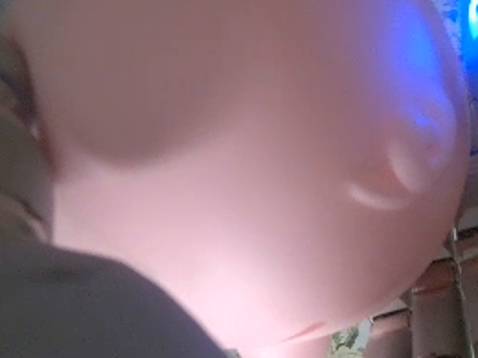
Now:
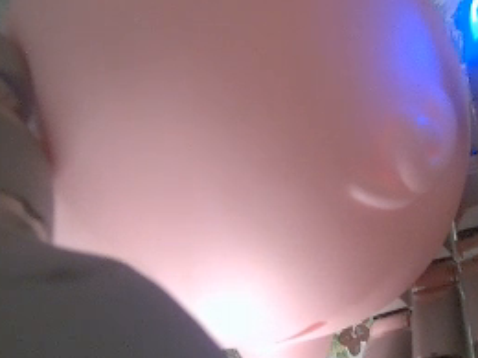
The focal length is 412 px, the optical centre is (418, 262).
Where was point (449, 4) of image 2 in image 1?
hidden
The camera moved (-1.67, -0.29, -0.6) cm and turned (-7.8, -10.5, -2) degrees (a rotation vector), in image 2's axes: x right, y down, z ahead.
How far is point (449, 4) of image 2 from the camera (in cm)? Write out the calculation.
In image 1: hidden, so can't triangulate
Depth: about 51.6 cm
